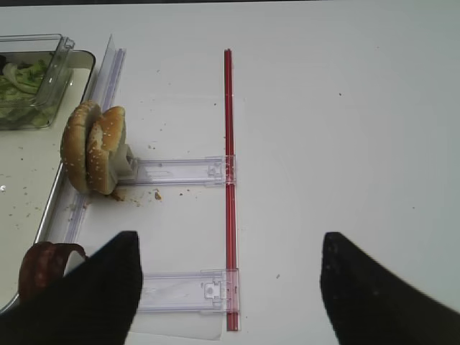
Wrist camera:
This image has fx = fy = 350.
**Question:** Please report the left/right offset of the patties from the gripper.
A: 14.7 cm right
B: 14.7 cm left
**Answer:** B

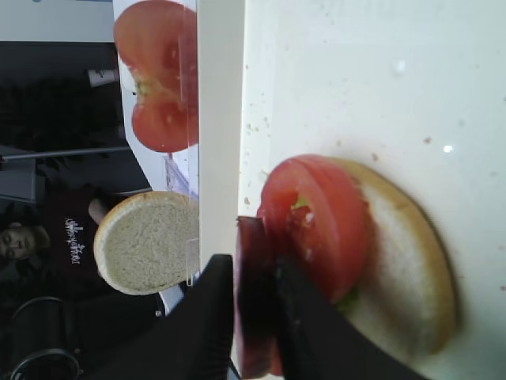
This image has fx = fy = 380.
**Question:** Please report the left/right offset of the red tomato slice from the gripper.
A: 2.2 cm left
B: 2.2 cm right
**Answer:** B

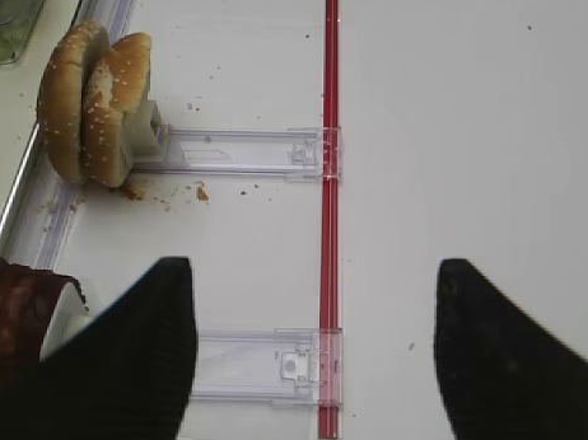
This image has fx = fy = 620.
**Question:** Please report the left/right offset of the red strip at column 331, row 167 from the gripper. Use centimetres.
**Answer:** 1.2 cm right.

